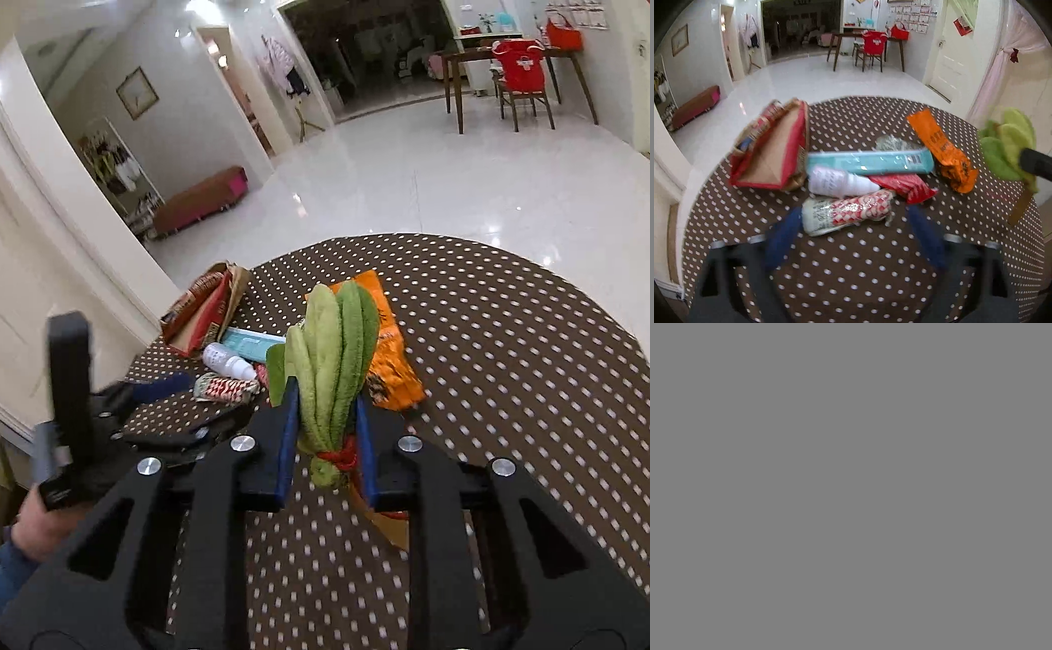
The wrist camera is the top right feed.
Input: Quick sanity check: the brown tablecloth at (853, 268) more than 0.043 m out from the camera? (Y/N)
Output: Y.
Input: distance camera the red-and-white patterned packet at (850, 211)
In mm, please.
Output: It's 118 mm away.
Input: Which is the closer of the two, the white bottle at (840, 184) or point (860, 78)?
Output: The white bottle at (840, 184) is closer.
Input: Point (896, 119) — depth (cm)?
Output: Its depth is about 20.5 cm.
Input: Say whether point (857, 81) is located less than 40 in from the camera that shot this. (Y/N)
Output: N.
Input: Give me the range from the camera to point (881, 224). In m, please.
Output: About 0.120 m from the camera.
